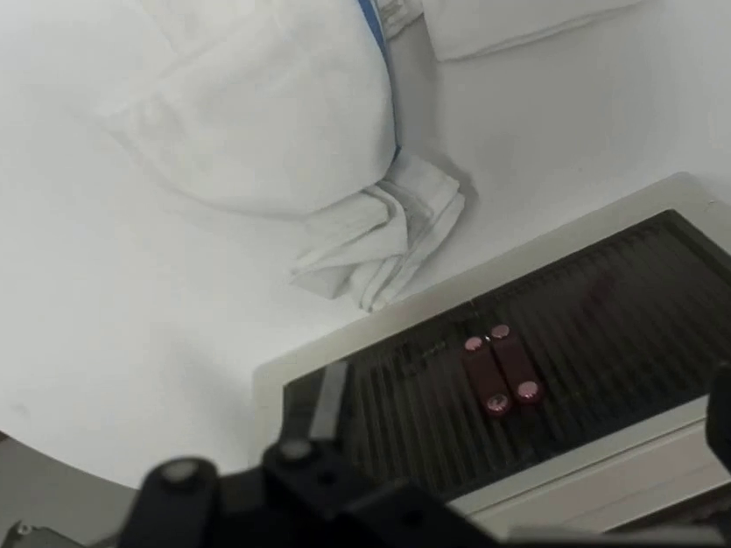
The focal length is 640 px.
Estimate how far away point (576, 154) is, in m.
0.581
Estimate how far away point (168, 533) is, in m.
0.092
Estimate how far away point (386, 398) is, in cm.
57.2
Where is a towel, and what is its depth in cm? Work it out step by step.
Location: (258, 128)
Edge pixels: (102, 108), (391, 108)
Size in pixels = 391 − 102 = 289 px
Physical size ≈ 22.9 cm
Depth = focal length × physical size ÷ size in pixels = 640 × 22.9 ÷ 289 = 50.7 cm
